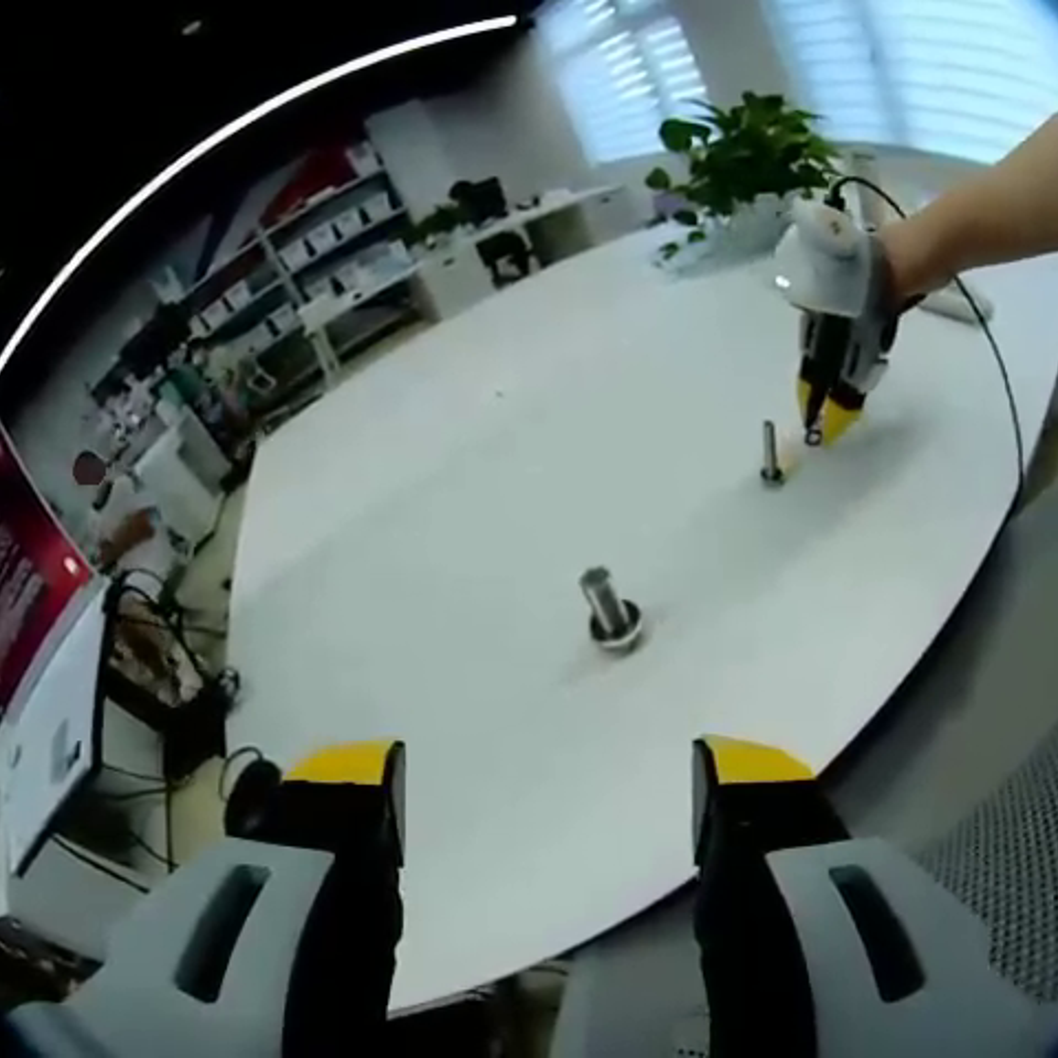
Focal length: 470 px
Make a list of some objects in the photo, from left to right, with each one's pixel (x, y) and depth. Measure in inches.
- white desk: [186, 503]; 114.8 in
- white desk: [437, 300]; 124.6 in
- green potted plant: [441, 221]; 129.6 in
- white desk: [560, 225]; 138.6 in
- silver metal bolt: [607, 607]; 11.5 in

